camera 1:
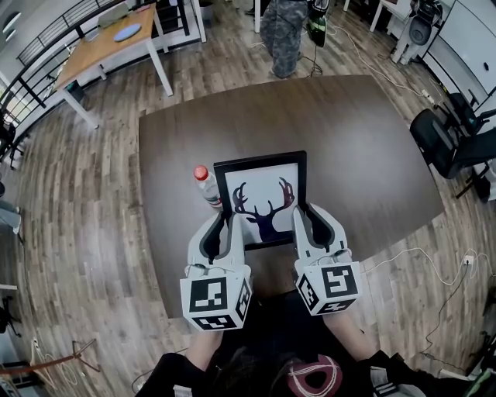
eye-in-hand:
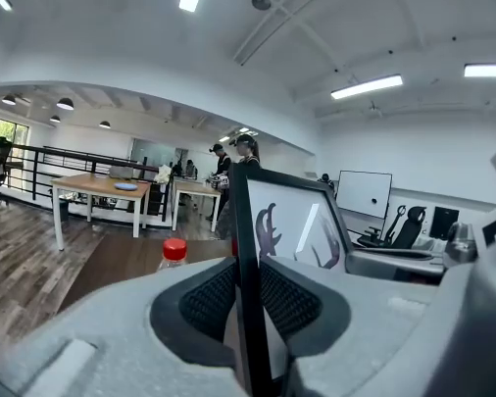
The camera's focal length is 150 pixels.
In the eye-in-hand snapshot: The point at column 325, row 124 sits 3.54 meters from the camera.
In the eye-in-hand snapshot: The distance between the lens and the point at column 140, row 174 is 2.11 meters.
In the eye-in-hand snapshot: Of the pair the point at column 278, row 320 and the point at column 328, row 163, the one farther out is the point at column 328, row 163.
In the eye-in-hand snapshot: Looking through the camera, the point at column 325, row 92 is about 2.51 meters away.
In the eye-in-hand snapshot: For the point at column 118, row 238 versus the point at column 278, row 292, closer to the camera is the point at column 278, row 292.
